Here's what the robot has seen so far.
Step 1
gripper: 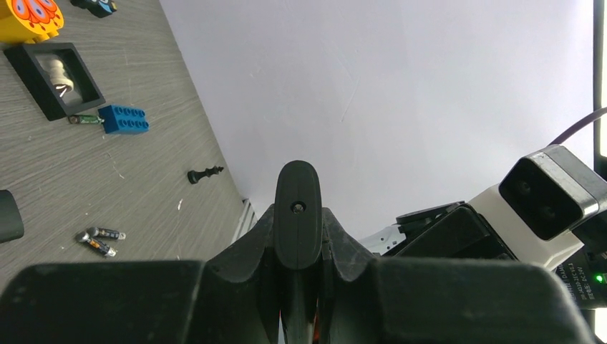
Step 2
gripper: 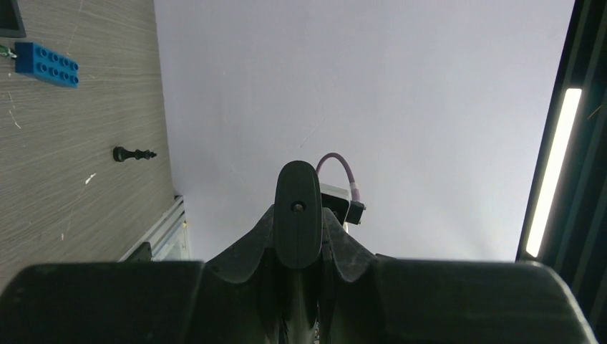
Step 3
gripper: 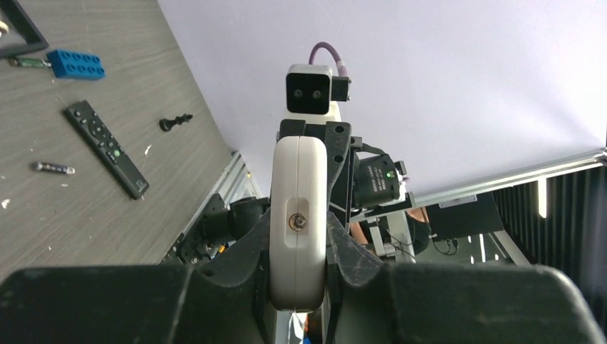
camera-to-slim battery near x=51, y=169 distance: 14 inches
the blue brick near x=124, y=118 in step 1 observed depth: 15 inches
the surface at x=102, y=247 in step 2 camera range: 18 inches
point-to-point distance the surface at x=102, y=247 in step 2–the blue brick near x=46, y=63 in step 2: 11 inches
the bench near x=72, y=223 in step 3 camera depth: 15 inches
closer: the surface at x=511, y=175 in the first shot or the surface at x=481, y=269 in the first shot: the surface at x=481, y=269 in the first shot
